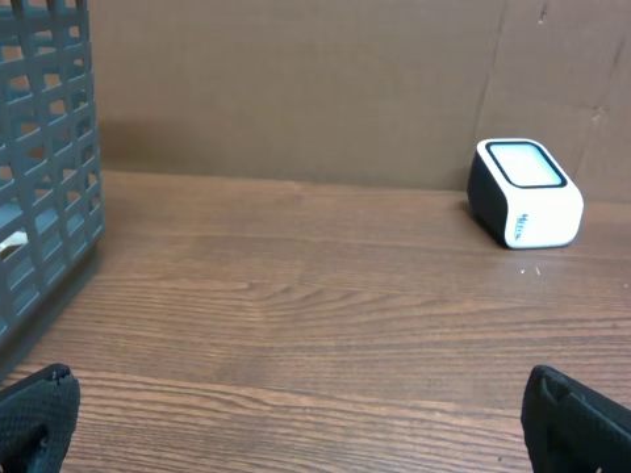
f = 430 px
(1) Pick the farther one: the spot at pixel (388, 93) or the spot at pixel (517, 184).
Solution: spot at pixel (388, 93)
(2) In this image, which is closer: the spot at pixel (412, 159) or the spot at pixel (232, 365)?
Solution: spot at pixel (232, 365)
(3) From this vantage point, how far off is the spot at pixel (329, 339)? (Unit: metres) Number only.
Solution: 0.348
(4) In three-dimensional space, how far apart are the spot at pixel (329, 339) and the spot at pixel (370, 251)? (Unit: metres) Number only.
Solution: 0.146
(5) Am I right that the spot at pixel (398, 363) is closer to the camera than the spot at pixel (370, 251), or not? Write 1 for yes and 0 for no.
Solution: 1
